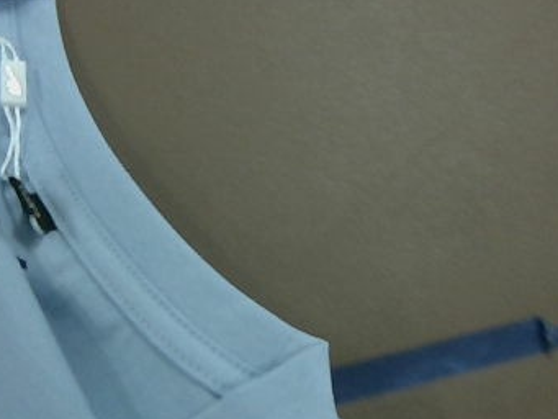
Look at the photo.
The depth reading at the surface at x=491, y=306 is 21.0 centimetres.
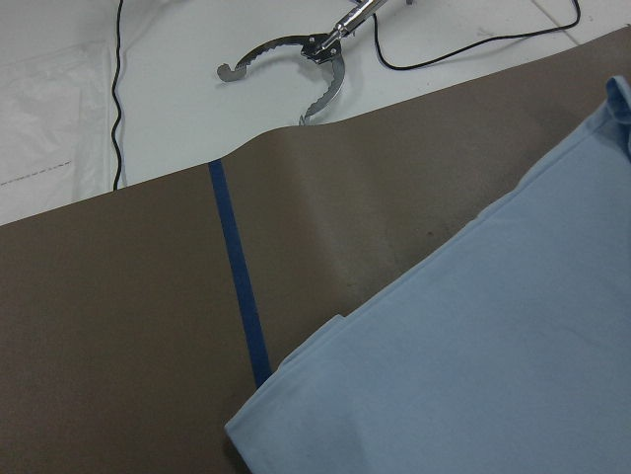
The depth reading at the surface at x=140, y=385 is 25.9 centimetres.
